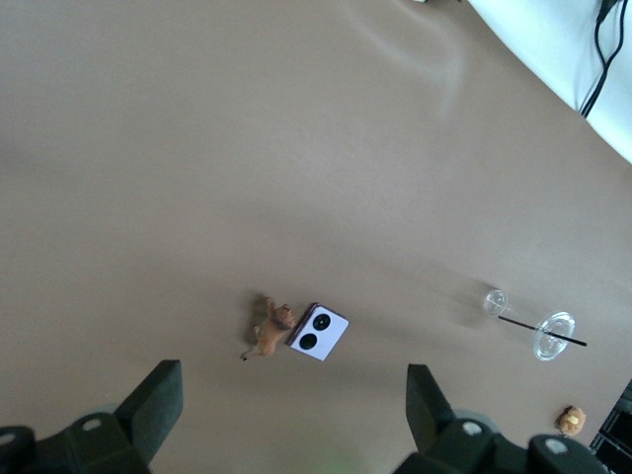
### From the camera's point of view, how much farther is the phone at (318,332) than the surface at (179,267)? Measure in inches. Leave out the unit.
4.1

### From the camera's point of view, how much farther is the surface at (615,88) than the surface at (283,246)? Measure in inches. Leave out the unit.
3.5

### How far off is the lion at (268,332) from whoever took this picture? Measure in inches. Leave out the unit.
22.7

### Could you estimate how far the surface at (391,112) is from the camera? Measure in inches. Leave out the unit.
23.0

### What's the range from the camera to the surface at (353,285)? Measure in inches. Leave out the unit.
25.7

